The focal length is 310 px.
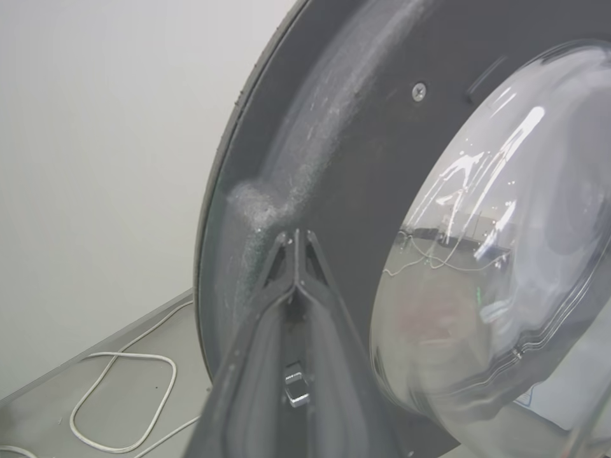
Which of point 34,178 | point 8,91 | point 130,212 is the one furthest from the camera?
point 130,212

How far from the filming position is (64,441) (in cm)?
63.1

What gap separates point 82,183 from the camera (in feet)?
2.157

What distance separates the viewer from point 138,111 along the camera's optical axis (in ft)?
2.140

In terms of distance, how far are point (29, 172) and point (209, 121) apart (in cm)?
37.4

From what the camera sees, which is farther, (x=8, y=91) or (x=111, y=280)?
(x=111, y=280)

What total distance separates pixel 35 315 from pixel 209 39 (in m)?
0.735

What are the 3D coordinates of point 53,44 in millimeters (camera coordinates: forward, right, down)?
(541, -462, -338)

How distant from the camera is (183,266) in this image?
0.833m

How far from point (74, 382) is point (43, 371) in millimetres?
96

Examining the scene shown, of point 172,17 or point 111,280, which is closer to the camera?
point 172,17

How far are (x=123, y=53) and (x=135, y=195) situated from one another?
29.7 centimetres

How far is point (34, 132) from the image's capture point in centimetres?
57.9

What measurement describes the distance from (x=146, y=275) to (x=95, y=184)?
0.255m

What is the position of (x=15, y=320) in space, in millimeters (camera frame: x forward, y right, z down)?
(673, -645, 204)

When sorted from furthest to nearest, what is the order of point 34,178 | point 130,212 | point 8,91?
point 130,212, point 34,178, point 8,91

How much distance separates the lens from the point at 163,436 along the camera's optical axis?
0.627m

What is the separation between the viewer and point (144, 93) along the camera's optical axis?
25.41 inches

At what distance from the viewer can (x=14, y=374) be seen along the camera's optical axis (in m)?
0.717

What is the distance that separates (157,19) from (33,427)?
906 millimetres

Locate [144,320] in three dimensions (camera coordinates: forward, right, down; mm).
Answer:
(836, -432, 246)

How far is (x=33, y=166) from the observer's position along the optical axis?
1.972ft
